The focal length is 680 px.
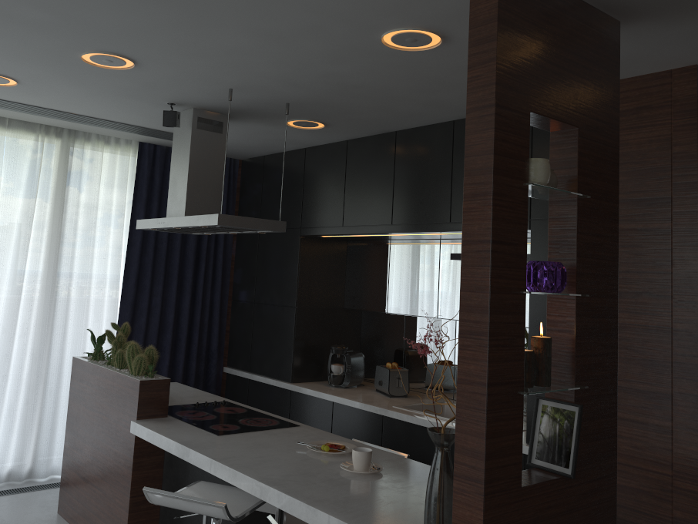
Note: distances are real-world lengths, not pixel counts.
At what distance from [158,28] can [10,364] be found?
3.12 metres

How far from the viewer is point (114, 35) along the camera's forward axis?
2873 millimetres

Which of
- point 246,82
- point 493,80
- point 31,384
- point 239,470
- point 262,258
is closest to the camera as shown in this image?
point 493,80

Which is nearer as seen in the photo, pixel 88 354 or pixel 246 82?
pixel 246 82

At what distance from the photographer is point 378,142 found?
15.1 feet

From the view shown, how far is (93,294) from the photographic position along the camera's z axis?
17.3 ft

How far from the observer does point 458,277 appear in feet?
15.2

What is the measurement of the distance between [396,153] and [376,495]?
7.94ft

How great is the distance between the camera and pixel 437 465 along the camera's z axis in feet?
12.6

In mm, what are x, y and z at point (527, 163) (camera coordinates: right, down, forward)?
(546, -301, 2074)

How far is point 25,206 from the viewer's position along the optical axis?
4860 mm

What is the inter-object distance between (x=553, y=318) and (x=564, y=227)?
0.31 metres

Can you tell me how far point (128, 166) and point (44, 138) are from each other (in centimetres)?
66

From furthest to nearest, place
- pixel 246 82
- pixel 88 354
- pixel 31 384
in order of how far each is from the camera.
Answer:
pixel 31 384, pixel 88 354, pixel 246 82

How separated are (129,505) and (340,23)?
2653mm

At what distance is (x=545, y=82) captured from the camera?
214 centimetres

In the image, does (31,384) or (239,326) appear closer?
(31,384)

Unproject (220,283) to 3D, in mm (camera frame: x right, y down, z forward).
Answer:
(-1099, 185, 5852)

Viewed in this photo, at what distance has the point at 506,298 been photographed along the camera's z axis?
2007 mm

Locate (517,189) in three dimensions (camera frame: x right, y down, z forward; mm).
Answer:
(505, -219, 2040)

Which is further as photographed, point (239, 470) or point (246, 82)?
point (246, 82)

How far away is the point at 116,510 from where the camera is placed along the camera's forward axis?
3735 mm

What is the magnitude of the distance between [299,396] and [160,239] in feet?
5.59
